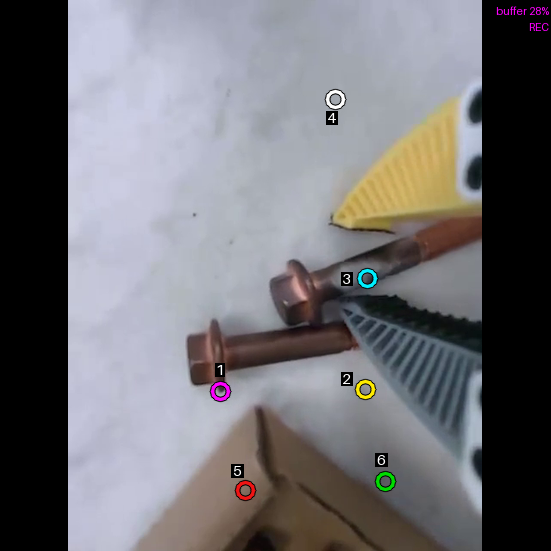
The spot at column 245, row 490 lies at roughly 9.0 cm from the camera.
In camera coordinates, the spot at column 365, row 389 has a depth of 13.9 cm.
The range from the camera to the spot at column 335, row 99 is 13.3 cm.
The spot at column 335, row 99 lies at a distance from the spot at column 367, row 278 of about 6.4 cm.
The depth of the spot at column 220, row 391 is 12.1 cm.
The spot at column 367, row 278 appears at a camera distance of 11.6 cm.
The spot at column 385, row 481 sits 14.2 cm from the camera.
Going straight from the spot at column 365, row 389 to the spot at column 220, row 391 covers 5.3 cm.
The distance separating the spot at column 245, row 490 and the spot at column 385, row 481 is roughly 7.4 cm.
